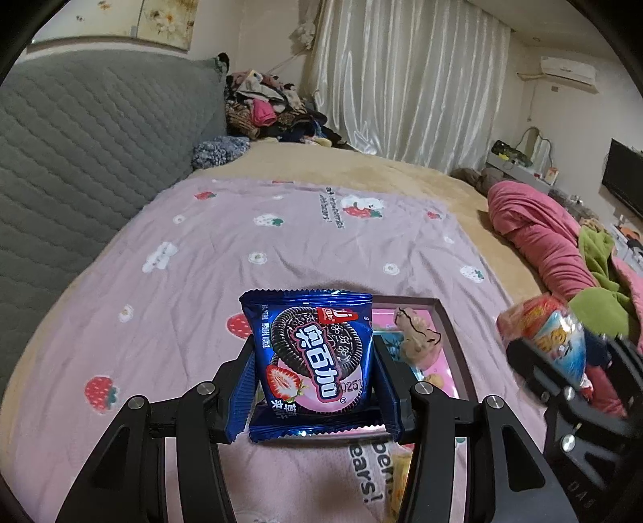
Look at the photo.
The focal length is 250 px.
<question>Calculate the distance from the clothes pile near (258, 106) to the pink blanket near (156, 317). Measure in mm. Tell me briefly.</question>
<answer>Looks like 1553 mm.</answer>
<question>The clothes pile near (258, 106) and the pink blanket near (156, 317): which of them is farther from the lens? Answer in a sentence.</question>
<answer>The clothes pile is more distant.</answer>
